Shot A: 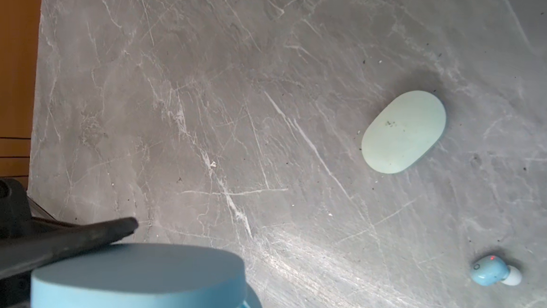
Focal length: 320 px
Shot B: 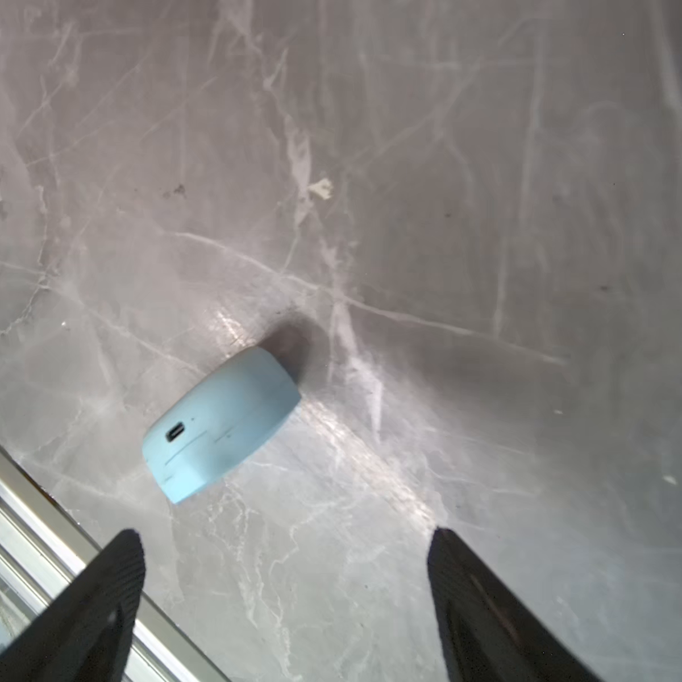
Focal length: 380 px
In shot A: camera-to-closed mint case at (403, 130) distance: 22.1 centimetres.
